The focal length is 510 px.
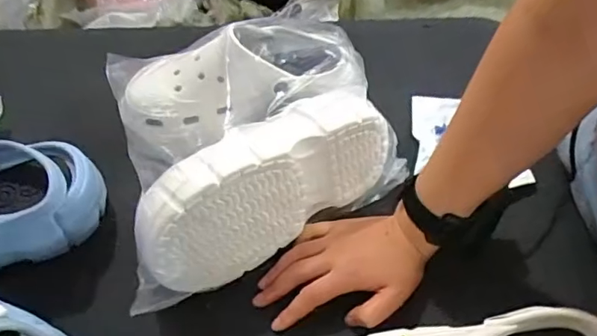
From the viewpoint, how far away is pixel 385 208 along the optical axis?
1.743 ft

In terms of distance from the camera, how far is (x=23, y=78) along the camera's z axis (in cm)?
69.8

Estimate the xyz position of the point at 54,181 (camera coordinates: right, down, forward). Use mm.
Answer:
(-218, 12, 459)

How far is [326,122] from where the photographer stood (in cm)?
46.4

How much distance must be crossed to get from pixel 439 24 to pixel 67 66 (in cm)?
50.5

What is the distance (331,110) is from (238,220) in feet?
0.441

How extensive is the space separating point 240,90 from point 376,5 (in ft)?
2.061

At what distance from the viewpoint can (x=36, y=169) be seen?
0.477 m

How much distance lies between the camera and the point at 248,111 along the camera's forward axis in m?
0.526

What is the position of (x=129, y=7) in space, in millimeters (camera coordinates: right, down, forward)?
(-385, -364, 1176)

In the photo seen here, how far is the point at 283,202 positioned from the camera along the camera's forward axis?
0.457 m

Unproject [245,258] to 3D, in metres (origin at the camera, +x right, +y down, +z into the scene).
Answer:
(-0.047, 0.080, 0.456)

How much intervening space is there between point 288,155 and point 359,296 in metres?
0.141

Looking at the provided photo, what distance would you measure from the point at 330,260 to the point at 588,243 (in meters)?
0.249

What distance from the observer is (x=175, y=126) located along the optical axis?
517 millimetres

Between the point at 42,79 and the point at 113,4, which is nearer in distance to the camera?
the point at 42,79

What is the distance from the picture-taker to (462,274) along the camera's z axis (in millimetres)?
475

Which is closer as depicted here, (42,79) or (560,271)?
(560,271)

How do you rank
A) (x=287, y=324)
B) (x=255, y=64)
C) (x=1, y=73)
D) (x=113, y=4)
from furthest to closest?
(x=113, y=4)
(x=1, y=73)
(x=255, y=64)
(x=287, y=324)

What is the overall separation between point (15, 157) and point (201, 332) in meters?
0.237

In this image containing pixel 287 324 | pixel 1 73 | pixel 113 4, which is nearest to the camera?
pixel 287 324

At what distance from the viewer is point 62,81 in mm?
702
